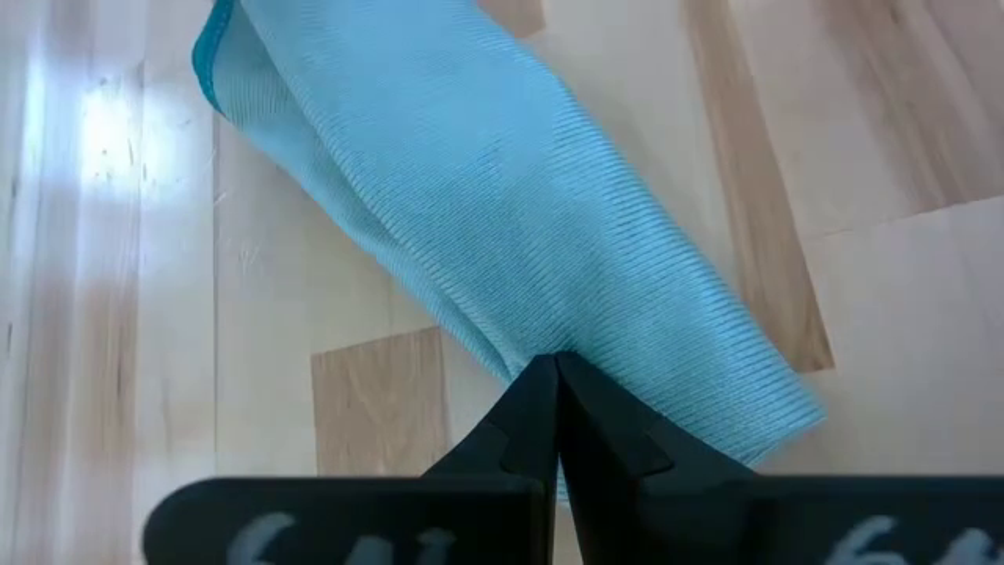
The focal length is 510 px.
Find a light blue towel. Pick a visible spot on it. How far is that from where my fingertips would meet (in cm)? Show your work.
Where the fingertips would meet: pixel (553, 376), depth ~ 11.0 cm
Light blue towel: pixel (447, 151), depth ~ 13.0 cm
Ahead = object depth - fingertip depth = 13.0 - 11.0 = 2.0 cm
Right of the fingertips ~ -2.5 cm
Down from the fingertips ~ -5.4 cm
Straight-line distance = sqrt(ahead**2 + right**2 + down**2) = sqrt(2.0**2 + (-2.5)**2 + (-5.4)**2) = 6.3 cm
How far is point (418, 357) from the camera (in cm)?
13.6
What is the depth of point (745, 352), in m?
0.10
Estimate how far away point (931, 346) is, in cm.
9.2
